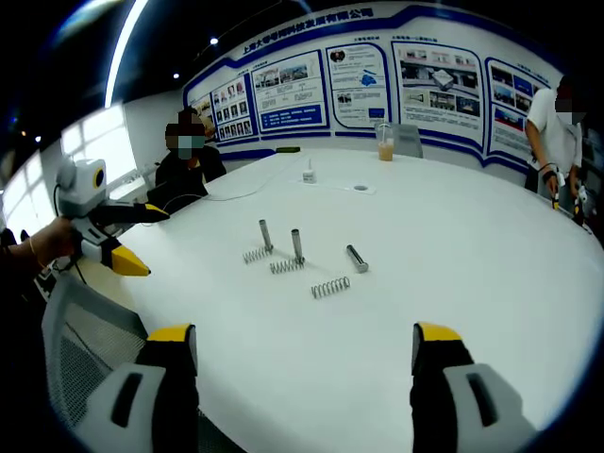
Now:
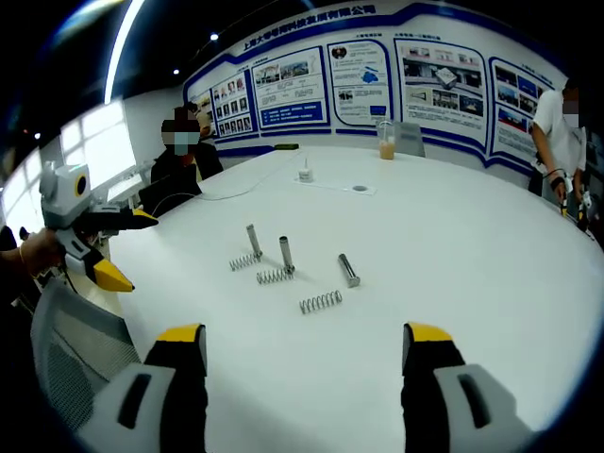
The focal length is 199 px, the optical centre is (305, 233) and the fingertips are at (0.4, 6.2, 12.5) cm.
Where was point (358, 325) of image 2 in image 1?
[366, 306]
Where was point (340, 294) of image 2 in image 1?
[348, 280]
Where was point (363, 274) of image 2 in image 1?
[371, 261]
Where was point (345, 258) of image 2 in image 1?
[352, 249]
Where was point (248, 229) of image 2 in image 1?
[261, 223]
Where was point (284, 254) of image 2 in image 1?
[295, 245]
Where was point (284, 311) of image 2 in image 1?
[295, 297]
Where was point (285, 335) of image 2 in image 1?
[298, 318]
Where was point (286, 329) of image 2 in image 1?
[299, 312]
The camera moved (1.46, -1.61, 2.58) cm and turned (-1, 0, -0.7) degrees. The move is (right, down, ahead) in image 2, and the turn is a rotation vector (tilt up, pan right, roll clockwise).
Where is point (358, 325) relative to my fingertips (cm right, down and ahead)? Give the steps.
In image 1: (366, 306)
Lens distortion: too large to triangulate
Depth by eye: about 20.5 cm
Right of the camera: about 6.0 cm
Down from the camera: about 10.5 cm
From the fingertips = (right, down, depth) - fingertips = (6.0, 10.5, 20.5) - (0.4, 6.2, 12.5) = (5.6, 4.3, 8.0) cm
Is that point where the fingertips would close? no
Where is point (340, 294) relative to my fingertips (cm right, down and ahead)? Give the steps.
In image 1: (348, 280)
Lens distortion: too large to triangulate
Depth by eye: about 23.6 cm
Right of the camera: about 4.3 cm
Down from the camera: about 7.7 cm
From the fingertips = (right, down, depth) - fingertips = (4.3, 7.7, 23.6) - (0.4, 6.2, 12.5) = (3.9, 1.5, 11.1) cm
Is that point where the fingertips would close? no
